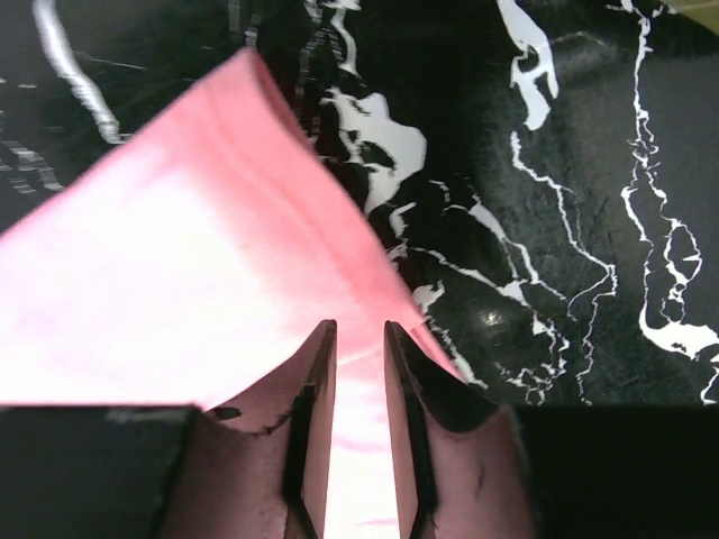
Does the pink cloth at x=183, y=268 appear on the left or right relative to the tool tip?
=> left
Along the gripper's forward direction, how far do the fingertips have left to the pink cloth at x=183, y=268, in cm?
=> approx. 3 centimetres
